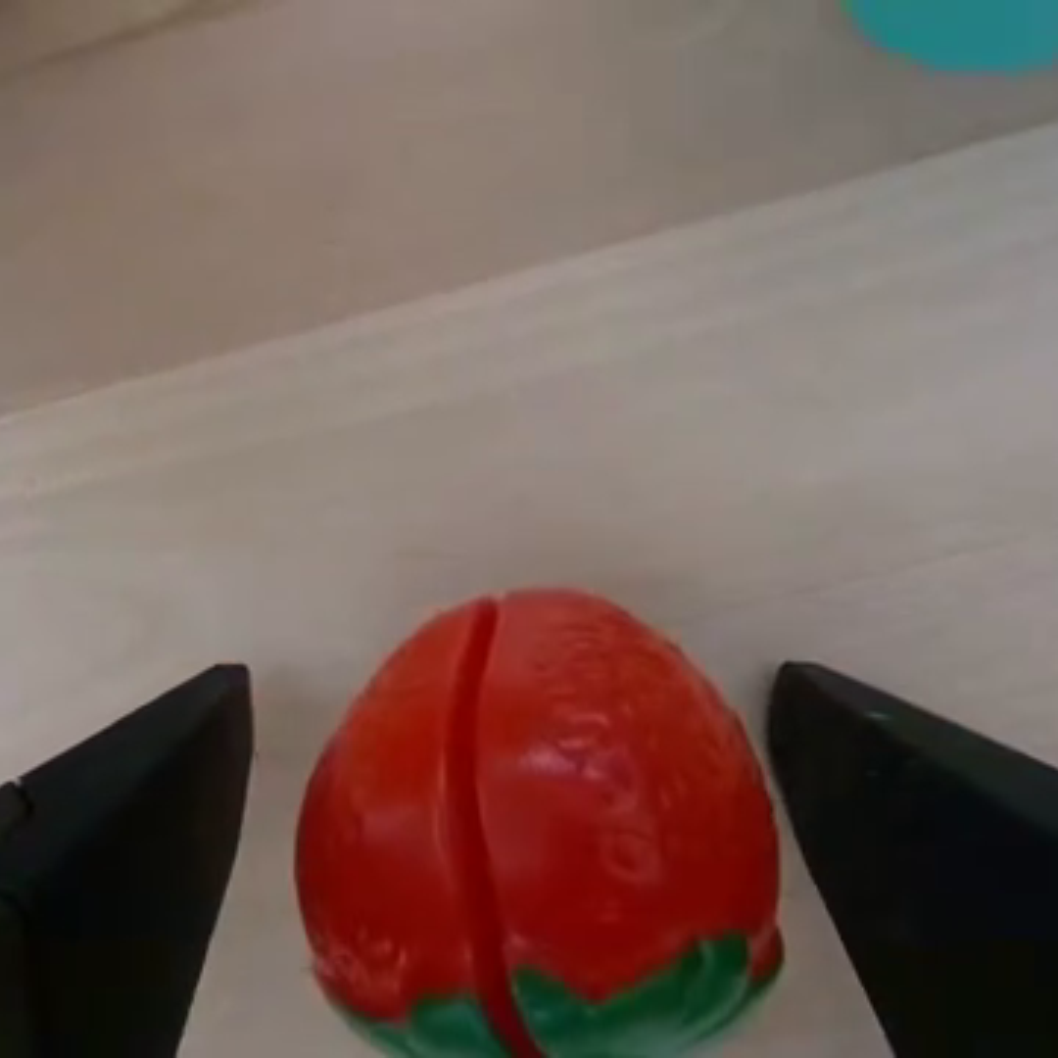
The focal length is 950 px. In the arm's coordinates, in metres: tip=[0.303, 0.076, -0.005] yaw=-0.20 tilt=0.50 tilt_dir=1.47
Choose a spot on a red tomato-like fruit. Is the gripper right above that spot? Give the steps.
Red tomato-like fruit: at (542, 839)
Going straight down, the gripper lands at: (490, 704)
Gap right in the picture ≈ 0.003 m
Gap up in the picture ≈ -0.010 m
Picture right, in the arm's axes = (cos(yaw), sin(yaw)) = (cos(-0.20), sin(-0.20)) = (0.980, -0.199)
Picture up, in the arm's axes = (-sin(yaw), cos(yaw)) = (0.199, 0.980)
Move = gap right × picture right + gap up × picture up = 0.003 × (0.980, -0.199) + (-0.010) × (0.199, 0.980) = (0.001, -0.010) m
New position = tip + move = (0.303, 0.076) + (0.001, -0.010) = (0.304, 0.066) m
Length of the move = √(0.001² + (-0.010)²) = 0.010 m
Lined up (within 0.02 m)? 0.010 < 0.02, so yes
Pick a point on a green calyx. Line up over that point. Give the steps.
Green calyx: at (671, 1012)
Going straight down, the gripper lands at: (490, 704)
Gap right in the picture ≈ 0.014 m
Gap up in the picture ≈ -0.024 m
Picture right, in the arm's axes = (cos(yaw), sin(yaw)) = (cos(-0.20), sin(-0.20)) = (0.980, -0.199)
Picture up, in the arm's axes = (-sin(yaw), cos(yaw)) = (0.199, 0.980)
Move = gap right × picture right + gap up × picture up = 0.014 × (0.980, -0.199) + (-0.024) × (0.199, 0.980) = (0.009, -0.026) m
New position = tip + move = (0.303, 0.076) + (0.009, -0.026) = (0.312, 0.050) m
Length of the move = √(0.009² + (-0.026)²) = 0.028 m
Already lined up (within 0.02 m)? 0.028 ≥ 0.02, so no
